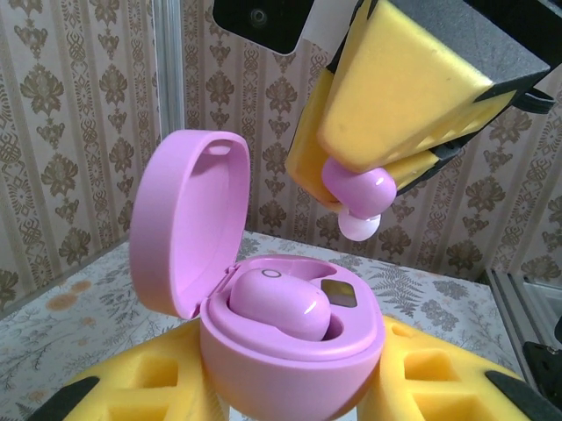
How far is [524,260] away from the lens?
668 mm

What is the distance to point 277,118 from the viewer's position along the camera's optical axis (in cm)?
72.3

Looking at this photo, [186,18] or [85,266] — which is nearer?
[85,266]

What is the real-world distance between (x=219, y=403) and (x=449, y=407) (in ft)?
0.157

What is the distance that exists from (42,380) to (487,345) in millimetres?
597

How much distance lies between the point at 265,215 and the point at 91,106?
41.9 cm

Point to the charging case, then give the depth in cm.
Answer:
[294,352], 6.3 cm

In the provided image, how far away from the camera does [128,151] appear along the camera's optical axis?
0.706 meters

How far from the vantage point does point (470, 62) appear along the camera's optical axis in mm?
82

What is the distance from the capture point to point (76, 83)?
0.563 metres

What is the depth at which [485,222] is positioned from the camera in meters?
0.665

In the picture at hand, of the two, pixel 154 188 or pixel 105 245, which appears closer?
pixel 154 188

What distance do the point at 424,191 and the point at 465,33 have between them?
63.5 cm

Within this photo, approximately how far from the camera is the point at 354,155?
8.4 cm

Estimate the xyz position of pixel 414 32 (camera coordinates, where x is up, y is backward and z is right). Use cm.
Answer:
(4.2, -8.0, 3.1)

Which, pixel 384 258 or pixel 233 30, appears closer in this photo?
pixel 233 30

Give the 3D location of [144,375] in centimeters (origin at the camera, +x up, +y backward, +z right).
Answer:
(-3.5, -7.1, -2.9)

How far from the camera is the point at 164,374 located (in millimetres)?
73
